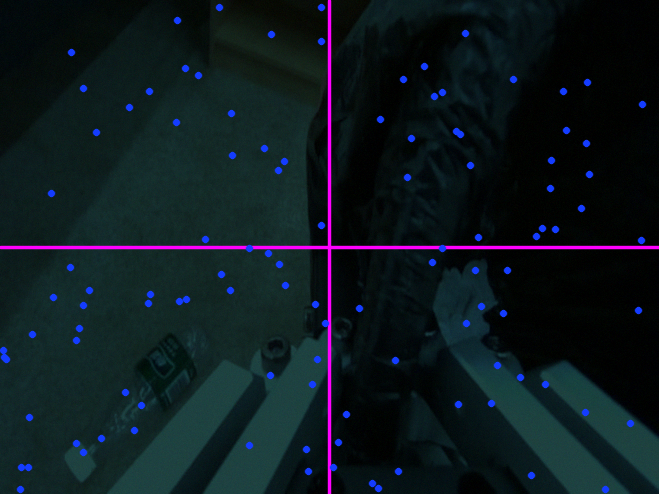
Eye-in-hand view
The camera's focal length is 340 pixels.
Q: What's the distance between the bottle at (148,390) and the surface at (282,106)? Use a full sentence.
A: The straight-line distance between the bottle at (148,390) and the surface at (282,106) is 0.607 m.
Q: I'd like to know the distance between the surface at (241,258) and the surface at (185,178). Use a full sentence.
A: The real-world distance between the surface at (241,258) and the surface at (185,178) is approximately 0.178 m.
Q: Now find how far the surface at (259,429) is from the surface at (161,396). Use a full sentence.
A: The direct distance between the surface at (161,396) and the surface at (259,429) works out to 0.399 m.
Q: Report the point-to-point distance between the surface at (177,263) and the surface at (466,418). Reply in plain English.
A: Straight-line distance, the surface at (177,263) to the surface at (466,418): 0.546 m.
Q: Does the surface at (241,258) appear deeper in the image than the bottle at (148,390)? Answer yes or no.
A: yes
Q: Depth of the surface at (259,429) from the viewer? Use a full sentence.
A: The surface at (259,429) lies at roughly 0.082 m from the camera.
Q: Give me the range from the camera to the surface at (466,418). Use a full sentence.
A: The surface at (466,418) sits 0.098 m from the camera.
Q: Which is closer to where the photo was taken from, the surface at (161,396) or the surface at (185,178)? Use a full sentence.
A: Between the surface at (161,396) and the surface at (185,178), the lens is nearest to the surface at (161,396).
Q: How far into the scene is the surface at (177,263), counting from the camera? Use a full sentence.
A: From the viewpoint of this photo, the surface at (177,263) is 0.560 m away.
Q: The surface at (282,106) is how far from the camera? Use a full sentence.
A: In camera coordinates, the surface at (282,106) has a depth of 0.855 m.
